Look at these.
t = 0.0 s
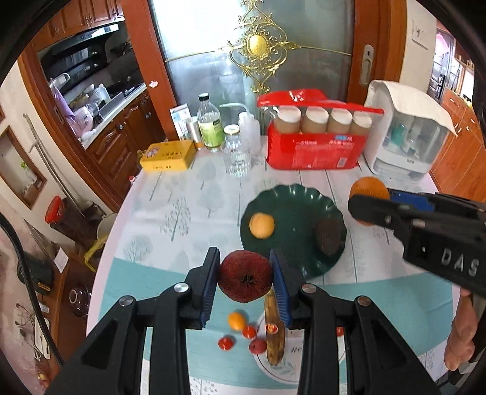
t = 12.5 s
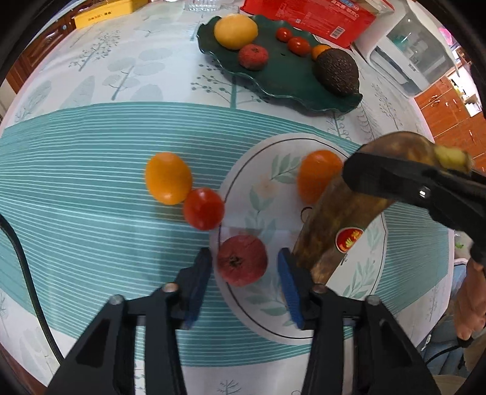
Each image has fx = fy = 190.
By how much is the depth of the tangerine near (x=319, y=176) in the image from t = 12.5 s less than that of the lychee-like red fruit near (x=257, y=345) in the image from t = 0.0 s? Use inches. 5.5 in
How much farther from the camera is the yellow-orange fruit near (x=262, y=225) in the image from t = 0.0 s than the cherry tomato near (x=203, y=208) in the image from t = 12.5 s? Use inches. 10.7 in
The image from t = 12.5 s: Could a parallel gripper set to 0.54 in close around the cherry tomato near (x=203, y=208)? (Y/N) N
